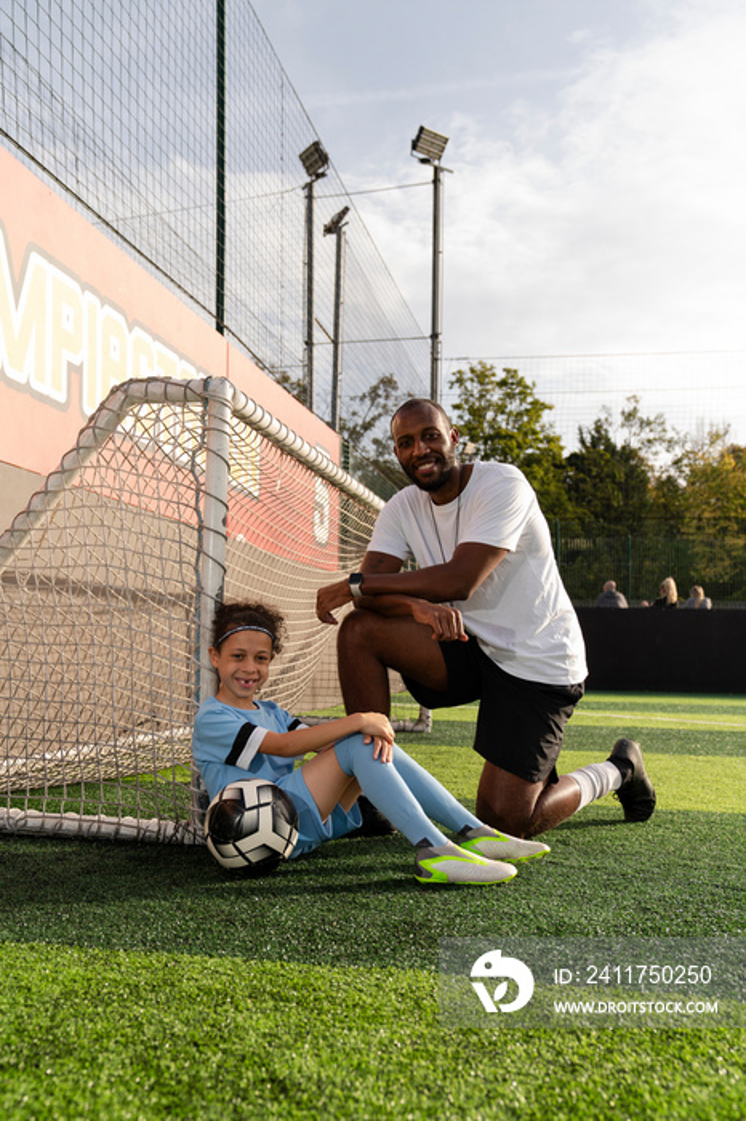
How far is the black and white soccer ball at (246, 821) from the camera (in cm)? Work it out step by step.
Edge pixels: (250, 779), (250, 874)
Actual span ≈ 22.3 cm
Apparent span = 874 - 779 = 95 px
Focal length ≈ 880 px
Depth = focal length × actual span / apparent span = 880 × 22.3 / 95 = 206.6 cm
